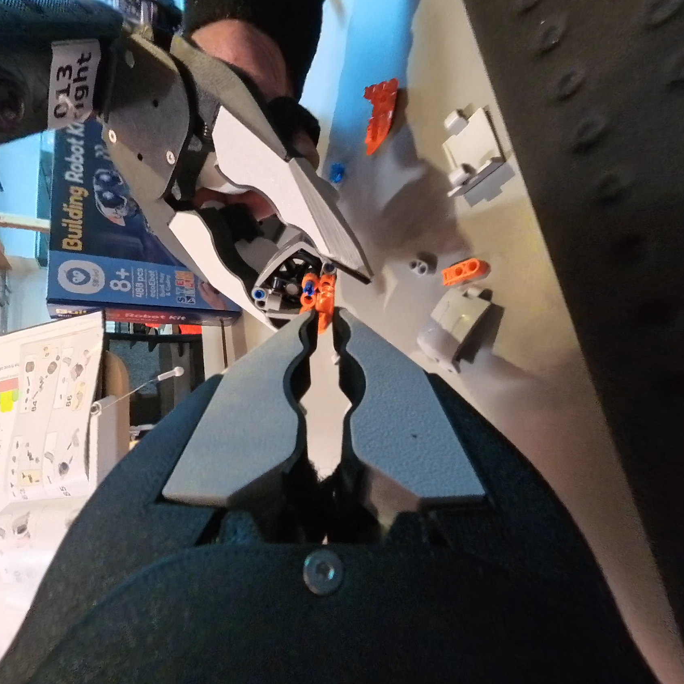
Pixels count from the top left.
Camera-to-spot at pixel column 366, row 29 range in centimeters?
approximately 24.5 cm
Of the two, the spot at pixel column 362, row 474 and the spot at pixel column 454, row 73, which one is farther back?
the spot at pixel column 454, row 73
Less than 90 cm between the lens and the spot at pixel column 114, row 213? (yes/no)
yes
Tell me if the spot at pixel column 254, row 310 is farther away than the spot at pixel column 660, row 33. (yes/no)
yes
